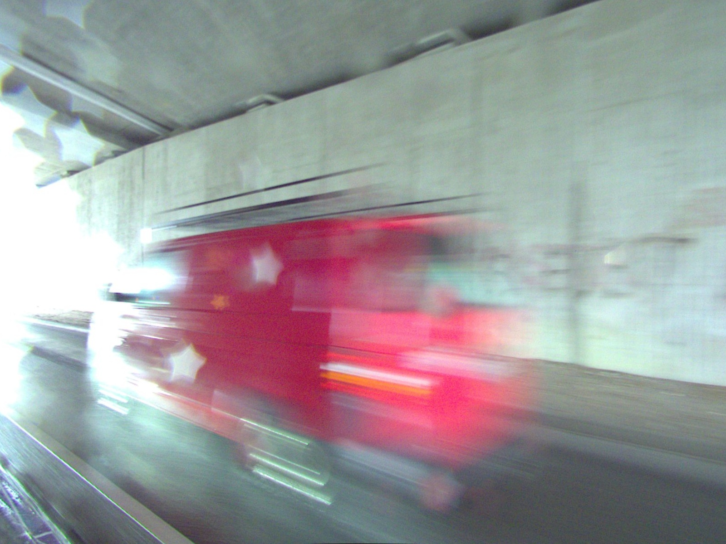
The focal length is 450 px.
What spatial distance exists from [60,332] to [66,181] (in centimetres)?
1207

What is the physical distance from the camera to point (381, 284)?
249cm

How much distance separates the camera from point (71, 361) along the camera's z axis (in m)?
8.36

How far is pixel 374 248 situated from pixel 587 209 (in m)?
5.00

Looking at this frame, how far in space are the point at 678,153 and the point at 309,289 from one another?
17.8 feet

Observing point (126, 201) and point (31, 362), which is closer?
point (31, 362)

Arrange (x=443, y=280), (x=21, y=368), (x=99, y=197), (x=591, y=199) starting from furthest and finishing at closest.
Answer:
(x=99, y=197)
(x=21, y=368)
(x=591, y=199)
(x=443, y=280)

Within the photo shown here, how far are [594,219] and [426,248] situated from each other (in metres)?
4.98

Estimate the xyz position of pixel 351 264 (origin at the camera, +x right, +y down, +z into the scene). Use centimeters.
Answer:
(-6, -5, 269)

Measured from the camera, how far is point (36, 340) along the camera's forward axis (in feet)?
37.5

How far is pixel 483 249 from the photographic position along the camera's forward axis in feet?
7.12

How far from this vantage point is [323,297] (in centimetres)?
280

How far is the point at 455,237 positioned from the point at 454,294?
30 centimetres

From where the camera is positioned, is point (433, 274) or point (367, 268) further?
point (367, 268)

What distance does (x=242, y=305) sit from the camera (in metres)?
3.31

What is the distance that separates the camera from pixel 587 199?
640cm

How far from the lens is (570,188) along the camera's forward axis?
257 inches

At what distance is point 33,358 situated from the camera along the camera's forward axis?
8840 millimetres

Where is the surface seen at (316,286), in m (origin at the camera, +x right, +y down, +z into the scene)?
(-0.29, 0.09, 2.86)

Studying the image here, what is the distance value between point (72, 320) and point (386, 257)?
1710 centimetres

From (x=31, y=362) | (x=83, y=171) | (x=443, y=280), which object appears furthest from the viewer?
(x=83, y=171)

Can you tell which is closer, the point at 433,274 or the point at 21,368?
the point at 433,274

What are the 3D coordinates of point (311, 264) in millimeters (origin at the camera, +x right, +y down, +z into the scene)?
(-330, -47, 2923)
